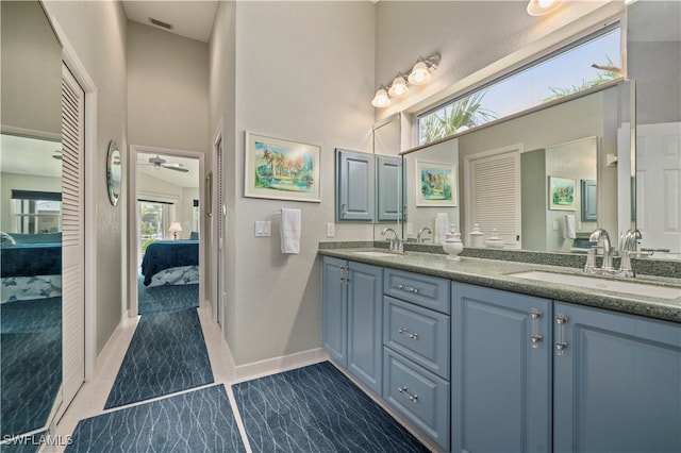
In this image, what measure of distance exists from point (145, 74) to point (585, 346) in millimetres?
4599

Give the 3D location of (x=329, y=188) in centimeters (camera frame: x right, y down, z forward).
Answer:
(-10, -33, 253)

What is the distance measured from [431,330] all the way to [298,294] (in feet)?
4.15

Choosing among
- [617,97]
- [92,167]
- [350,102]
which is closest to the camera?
[617,97]

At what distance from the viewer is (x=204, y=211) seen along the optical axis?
12.6ft

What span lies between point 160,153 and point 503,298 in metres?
3.93

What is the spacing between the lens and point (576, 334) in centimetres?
90

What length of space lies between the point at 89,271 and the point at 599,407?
2.78 m

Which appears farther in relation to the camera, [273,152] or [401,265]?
[273,152]

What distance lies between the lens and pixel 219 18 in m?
2.92

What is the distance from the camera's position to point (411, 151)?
8.16 ft

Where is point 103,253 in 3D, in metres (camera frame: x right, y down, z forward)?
(-1.95, 0.22, 2.39)

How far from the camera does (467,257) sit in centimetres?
197

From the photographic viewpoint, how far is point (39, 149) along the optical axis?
1331 millimetres

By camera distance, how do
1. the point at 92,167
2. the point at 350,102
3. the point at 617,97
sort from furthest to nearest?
the point at 350,102 → the point at 92,167 → the point at 617,97

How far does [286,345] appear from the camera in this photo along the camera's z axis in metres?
2.32

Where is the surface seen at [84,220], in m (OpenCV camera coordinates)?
(-1.79, -0.04, 2.03)

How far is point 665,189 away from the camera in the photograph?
1209 mm

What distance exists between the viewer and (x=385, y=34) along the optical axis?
2697 millimetres

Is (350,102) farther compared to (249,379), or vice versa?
(350,102)

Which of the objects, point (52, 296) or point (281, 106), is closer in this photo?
point (52, 296)

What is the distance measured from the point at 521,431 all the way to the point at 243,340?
1.77m

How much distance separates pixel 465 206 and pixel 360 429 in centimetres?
154
